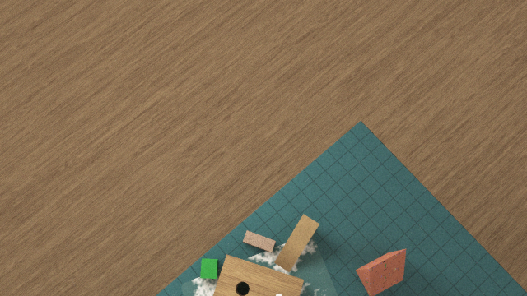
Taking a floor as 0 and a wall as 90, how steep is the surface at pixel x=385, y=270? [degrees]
65
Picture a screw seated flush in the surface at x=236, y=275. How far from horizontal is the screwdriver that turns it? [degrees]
90
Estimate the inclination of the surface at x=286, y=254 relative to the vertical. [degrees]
50
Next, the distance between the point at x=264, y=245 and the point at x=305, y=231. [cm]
12.0
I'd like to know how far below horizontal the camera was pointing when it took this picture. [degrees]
74
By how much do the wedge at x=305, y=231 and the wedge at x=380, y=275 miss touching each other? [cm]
13.9
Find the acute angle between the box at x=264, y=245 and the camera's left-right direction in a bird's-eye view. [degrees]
20
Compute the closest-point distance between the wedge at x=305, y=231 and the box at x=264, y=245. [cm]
1.7
